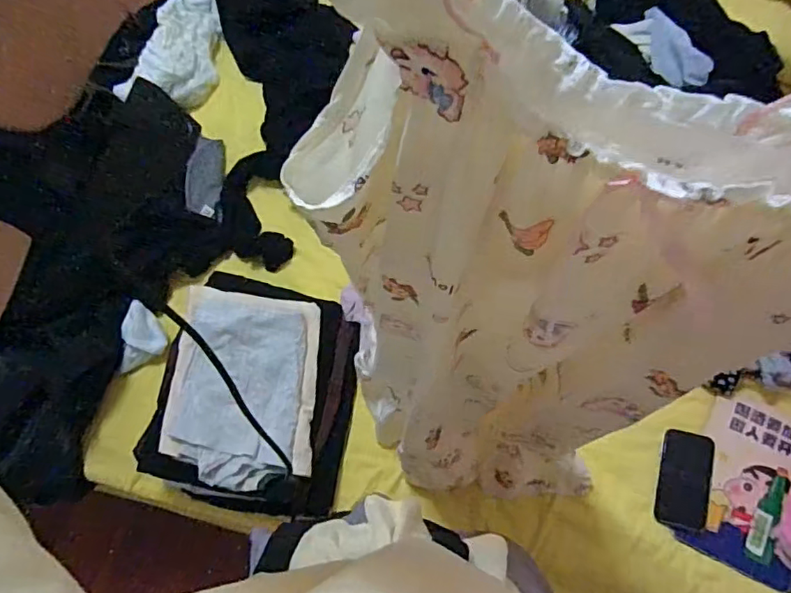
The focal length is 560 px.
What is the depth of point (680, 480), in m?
0.881
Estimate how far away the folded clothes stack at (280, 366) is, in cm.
89.4
